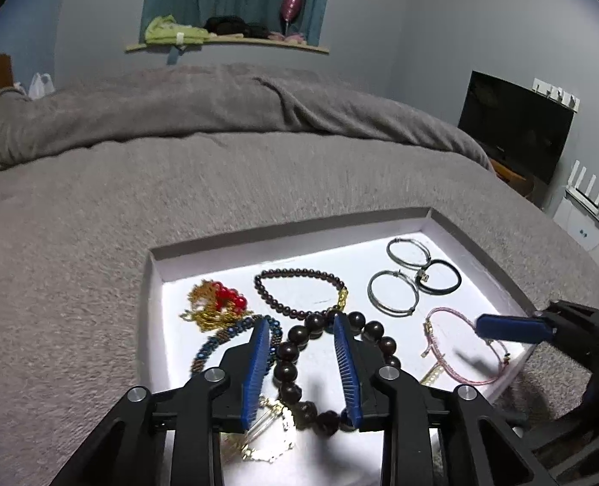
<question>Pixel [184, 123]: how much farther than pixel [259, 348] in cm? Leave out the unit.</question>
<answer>39.4</answer>
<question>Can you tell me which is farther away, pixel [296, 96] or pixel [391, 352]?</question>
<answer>pixel [296, 96]</answer>
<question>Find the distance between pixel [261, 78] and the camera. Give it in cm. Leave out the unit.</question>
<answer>58.5</answer>
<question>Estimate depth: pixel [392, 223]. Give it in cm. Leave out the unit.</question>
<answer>26.4</answer>
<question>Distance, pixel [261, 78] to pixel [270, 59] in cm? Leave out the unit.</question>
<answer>153.4</answer>
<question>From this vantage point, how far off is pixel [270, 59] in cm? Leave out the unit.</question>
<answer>171.4</answer>
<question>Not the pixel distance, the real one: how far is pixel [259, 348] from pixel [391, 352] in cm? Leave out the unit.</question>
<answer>10.2</answer>
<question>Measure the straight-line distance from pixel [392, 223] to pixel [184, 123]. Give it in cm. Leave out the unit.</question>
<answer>47.6</answer>
